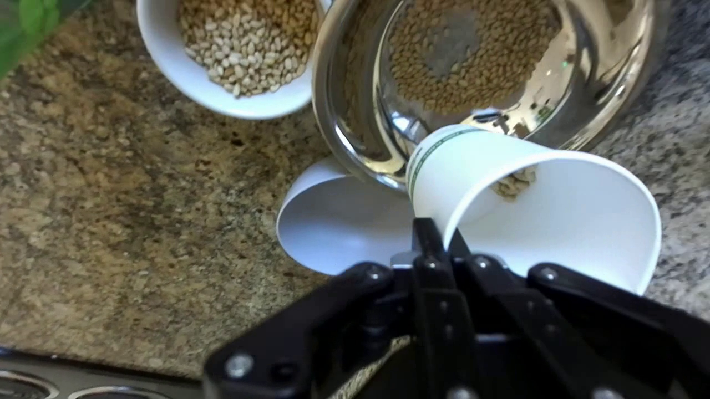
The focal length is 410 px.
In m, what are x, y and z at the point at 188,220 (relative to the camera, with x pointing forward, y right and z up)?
(0.508, -0.212, -0.026)

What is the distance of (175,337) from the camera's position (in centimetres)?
75.3

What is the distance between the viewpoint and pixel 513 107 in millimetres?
374

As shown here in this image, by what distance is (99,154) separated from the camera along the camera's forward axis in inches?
16.75

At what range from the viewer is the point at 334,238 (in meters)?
0.500

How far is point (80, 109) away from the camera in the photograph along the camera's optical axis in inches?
15.10

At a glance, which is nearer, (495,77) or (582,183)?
(582,183)

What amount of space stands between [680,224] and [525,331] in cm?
55.5

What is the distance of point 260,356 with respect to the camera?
0.287ft

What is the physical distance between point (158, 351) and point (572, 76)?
831 millimetres

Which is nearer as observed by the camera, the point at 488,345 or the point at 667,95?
the point at 488,345

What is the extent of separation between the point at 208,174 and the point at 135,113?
94mm

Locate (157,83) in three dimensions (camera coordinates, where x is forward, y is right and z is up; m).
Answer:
(0.366, -0.180, 0.104)

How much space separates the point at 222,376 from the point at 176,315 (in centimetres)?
68.7

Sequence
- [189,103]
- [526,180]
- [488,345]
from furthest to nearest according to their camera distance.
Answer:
[189,103]
[526,180]
[488,345]

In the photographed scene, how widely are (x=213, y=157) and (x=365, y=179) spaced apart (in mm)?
180

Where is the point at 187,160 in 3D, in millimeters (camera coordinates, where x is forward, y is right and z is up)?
(434, -182, 42)

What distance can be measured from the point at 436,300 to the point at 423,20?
0.284 meters

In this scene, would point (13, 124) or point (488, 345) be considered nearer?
point (488, 345)

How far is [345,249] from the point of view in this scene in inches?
20.13

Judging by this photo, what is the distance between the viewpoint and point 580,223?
19.3cm

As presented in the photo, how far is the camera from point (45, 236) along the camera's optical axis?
52.1 centimetres

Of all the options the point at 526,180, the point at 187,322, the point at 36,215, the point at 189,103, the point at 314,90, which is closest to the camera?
the point at 526,180
